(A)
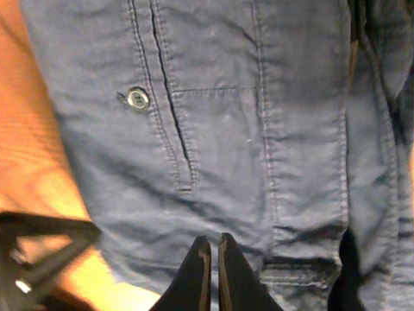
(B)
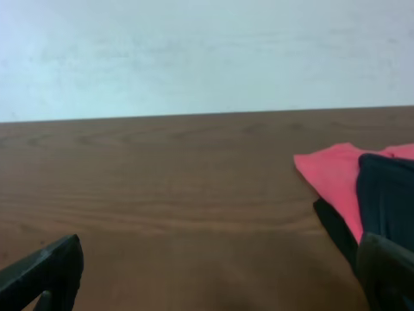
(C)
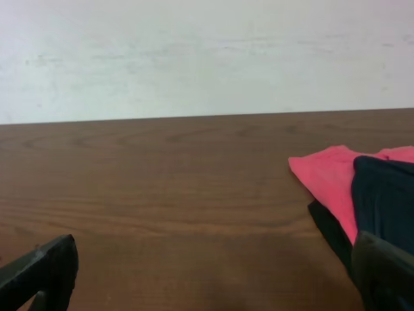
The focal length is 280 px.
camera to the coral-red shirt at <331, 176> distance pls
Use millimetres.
366
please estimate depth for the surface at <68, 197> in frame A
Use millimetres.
318
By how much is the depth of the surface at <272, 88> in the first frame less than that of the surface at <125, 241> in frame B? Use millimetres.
175
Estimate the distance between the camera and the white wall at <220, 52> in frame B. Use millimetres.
538
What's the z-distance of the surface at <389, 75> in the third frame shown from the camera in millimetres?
525
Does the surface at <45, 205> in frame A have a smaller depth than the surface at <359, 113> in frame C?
Yes
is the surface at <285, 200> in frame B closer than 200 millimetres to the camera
No
